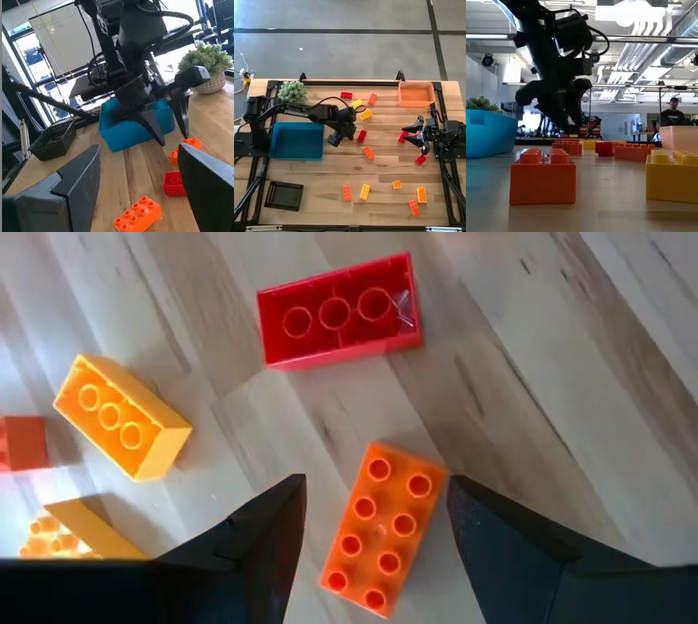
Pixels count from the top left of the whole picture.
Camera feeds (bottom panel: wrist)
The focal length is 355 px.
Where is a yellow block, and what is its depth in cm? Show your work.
Pixel: (120, 414)
Endpoints: (68, 375), (174, 462)
Apparent size = √((174 - 68)² + (462 - 375)²) = 137 px
True size ≈ 6.8 cm
Distance = focal length × true size / apparent size = 355 × 6.8 / 137 = 17.6 cm
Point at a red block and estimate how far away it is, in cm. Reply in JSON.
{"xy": [339, 311], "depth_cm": 13.8}
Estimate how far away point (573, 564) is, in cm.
5.8
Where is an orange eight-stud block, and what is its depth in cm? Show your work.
Pixel: (380, 526)
Endpoints: (344, 515), (419, 543)
Apparent size = √((419 - 344)² + (543 - 515)²) = 80 px
True size ≈ 3.0 cm
Distance = focal length × true size / apparent size = 355 × 3.0 / 80 = 13.3 cm
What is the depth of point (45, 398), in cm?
21.0
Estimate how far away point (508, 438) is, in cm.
14.0
